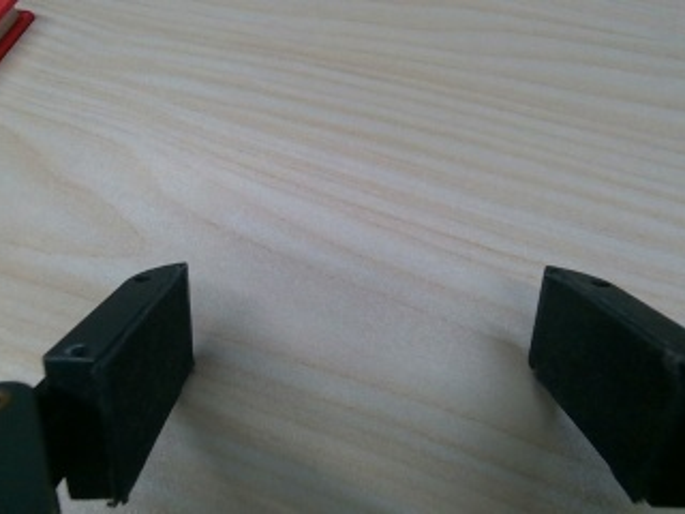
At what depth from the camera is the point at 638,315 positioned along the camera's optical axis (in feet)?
0.23

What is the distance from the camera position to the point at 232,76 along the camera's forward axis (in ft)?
0.48

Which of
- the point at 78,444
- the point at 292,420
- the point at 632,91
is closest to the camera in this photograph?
the point at 78,444

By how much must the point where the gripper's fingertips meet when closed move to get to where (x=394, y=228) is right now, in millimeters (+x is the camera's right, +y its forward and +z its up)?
(11, 9, 14)

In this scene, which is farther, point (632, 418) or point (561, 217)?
point (561, 217)

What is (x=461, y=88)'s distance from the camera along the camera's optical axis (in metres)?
0.15

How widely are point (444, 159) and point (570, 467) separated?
0.08 m

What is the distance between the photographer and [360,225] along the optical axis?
0.12m

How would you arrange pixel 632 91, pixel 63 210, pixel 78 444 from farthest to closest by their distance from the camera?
pixel 632 91 → pixel 63 210 → pixel 78 444

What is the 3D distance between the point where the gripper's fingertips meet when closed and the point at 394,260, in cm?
1.3

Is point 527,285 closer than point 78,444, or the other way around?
point 78,444

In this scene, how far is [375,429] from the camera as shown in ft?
0.32

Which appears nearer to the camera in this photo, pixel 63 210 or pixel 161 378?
pixel 161 378

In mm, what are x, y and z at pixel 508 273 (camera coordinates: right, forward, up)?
(40, 116, -4)

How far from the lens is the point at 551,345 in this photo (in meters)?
0.08

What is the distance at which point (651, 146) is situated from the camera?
0.458 feet

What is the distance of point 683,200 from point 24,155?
0.18 meters

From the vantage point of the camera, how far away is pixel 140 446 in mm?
68

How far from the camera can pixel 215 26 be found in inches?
6.28

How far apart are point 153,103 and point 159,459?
10.3 centimetres

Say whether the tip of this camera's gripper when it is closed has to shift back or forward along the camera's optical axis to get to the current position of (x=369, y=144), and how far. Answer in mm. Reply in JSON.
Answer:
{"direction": "forward", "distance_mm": 23}

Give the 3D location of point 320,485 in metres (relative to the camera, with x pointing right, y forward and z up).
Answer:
(-0.004, 0.091, -0.045)

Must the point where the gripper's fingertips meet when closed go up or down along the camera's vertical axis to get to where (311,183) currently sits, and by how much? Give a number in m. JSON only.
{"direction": "up", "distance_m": 0.027}

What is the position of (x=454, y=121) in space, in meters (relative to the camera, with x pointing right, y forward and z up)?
(0.034, 0.142, 0.041)

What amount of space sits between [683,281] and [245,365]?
107 millimetres

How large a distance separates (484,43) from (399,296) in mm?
101
